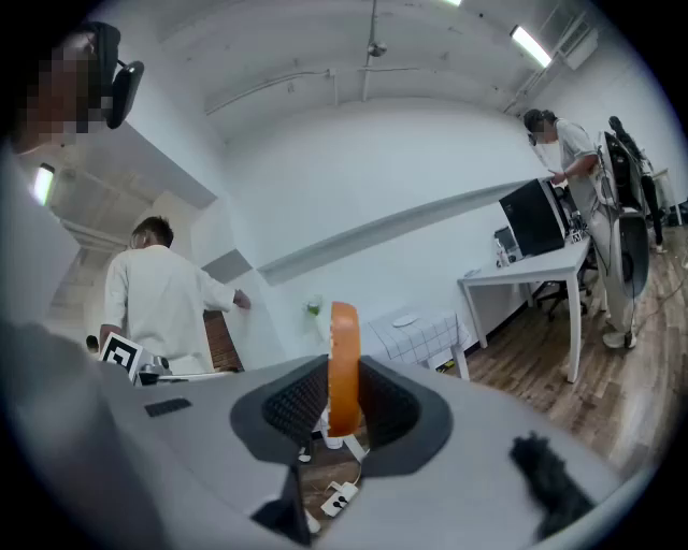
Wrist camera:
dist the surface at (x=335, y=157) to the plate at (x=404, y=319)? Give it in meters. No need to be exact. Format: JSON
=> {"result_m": 1.43}
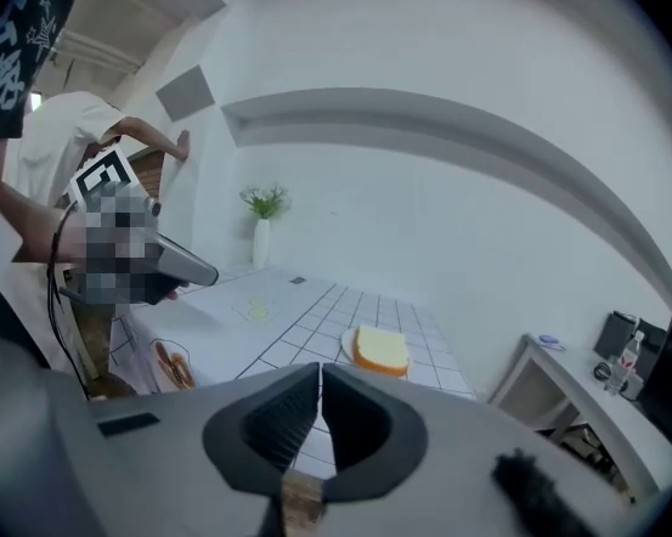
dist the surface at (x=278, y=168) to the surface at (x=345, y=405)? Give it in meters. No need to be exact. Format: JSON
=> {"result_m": 0.87}
